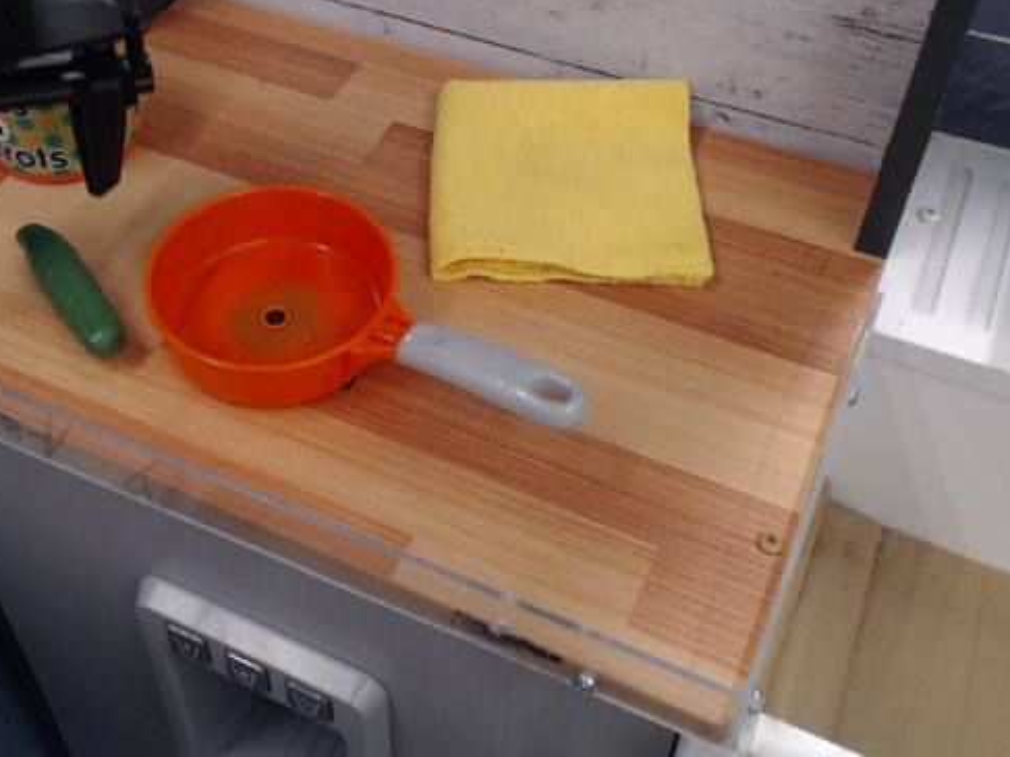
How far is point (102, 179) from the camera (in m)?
0.45
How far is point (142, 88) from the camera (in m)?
0.43
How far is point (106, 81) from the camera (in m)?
0.42
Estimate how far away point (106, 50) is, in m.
0.42
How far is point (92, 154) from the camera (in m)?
0.44
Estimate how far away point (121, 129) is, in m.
0.43
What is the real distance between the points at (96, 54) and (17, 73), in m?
0.03
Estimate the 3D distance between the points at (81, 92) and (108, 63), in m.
0.01
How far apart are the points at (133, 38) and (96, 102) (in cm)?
2.5
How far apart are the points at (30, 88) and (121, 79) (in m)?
0.03
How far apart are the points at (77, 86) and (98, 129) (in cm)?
1.7
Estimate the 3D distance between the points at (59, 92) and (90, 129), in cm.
1.6
